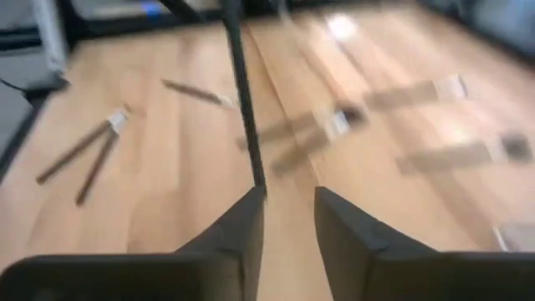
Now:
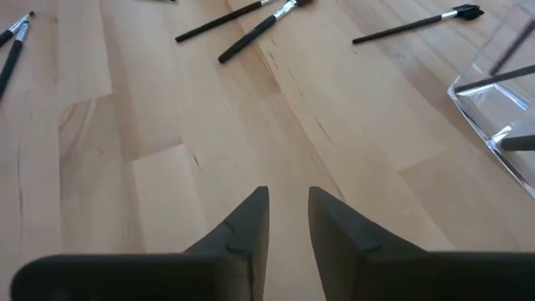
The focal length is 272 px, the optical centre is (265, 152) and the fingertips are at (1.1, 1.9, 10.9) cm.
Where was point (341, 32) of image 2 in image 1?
[389, 158]
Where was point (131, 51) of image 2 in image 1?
[198, 148]
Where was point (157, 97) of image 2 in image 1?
[215, 197]
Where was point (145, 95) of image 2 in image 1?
[205, 194]
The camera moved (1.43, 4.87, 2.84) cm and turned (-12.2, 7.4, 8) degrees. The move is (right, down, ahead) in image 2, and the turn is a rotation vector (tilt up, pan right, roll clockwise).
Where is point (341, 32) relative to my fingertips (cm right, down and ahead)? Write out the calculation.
In image 1: (389, 158)
Lens distortion: small
With the camera's turn undone = (389, 158) rotated by (12.2, -7.4, -8) degrees = (347, 86)
Disparity in y = 86 - 32 = 54 px
Pixels from centre = 86 - 152 = -66 px
Depth = (focal length · move down - pixels from centre · move ahead) / disparity = (272 · 4.87 - (-66) · 2.84) / 54 = (1324.64 - (-187.44)) / 54 = 1512.08 / 54 = 28.0 cm
Right of the camera ≈ 7.9 cm
Down from the camera ≈ -12.5 cm
From the fingertips = (right, down, depth) - fingertips = (7.9, -12.5, 28.0) - (1.1, 1.9, 10.9) = (6.8, -14.4, 17.1) cm
Between the fingers? no
